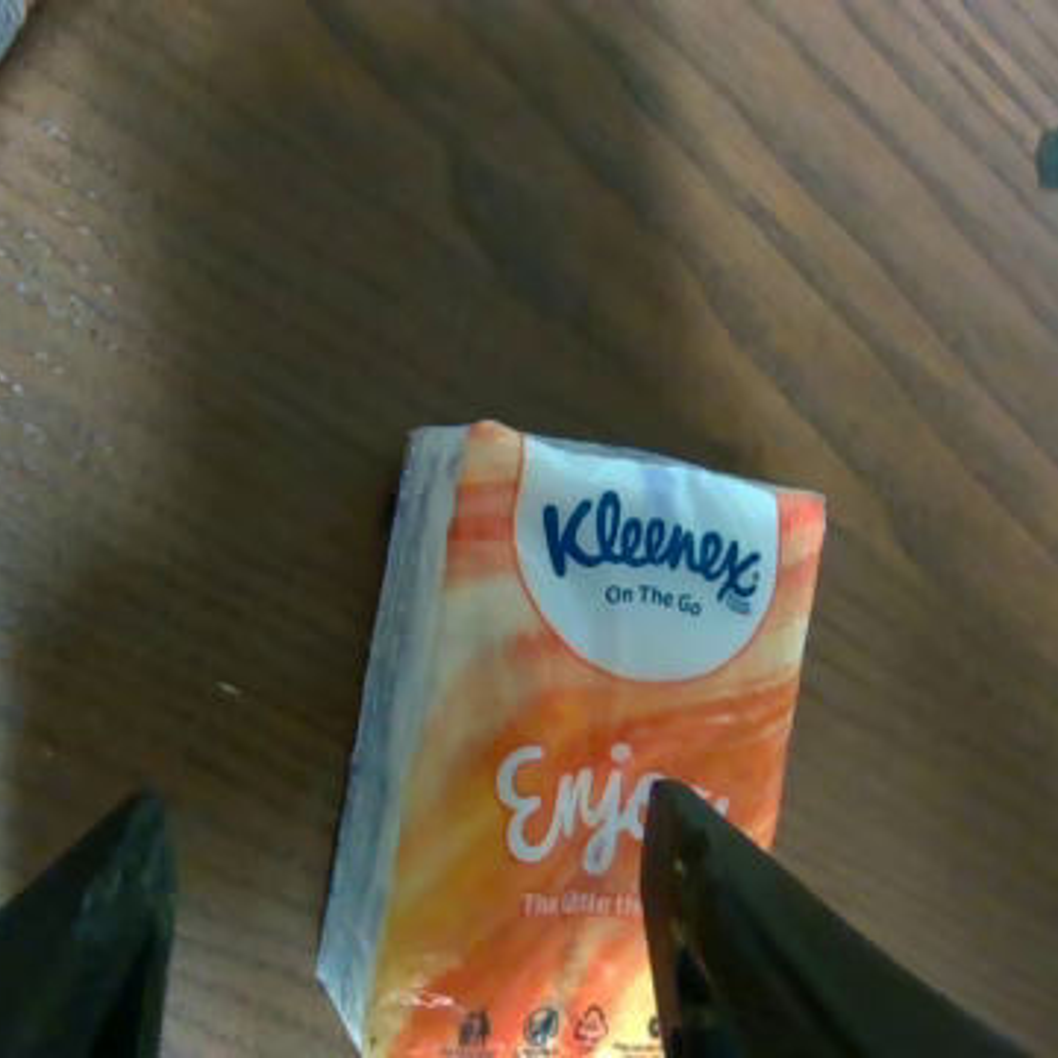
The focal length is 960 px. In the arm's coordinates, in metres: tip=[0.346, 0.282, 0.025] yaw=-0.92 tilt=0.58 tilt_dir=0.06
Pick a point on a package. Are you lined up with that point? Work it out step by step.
Package: at (598, 568)
Where the gripper would land: (345, 836)
Gap right in the image ≈ 0.026 m
Gap up in the image ≈ 0.031 m
Image right, in the arm's axes = (cos(yaw), sin(yaw)) = (cos(-0.92), sin(-0.92)) = (0.606, -0.796)
Image up, in the arm's axes = (-sin(yaw), cos(yaw)) = (0.796, 0.606)
Move = gap right × image right + gap up × image up = 0.026 × (0.606, -0.796) + 0.031 × (0.796, 0.606) = (0.040, -0.002) m
New position = tip + move = (0.346, 0.282) + (0.040, -0.002) = (0.386, 0.280) m
Distance to move = √(0.040² + (-0.002)²) = 0.040 m
Lined up (within 0.02 m)? 0.040 ≥ 0.02, so no
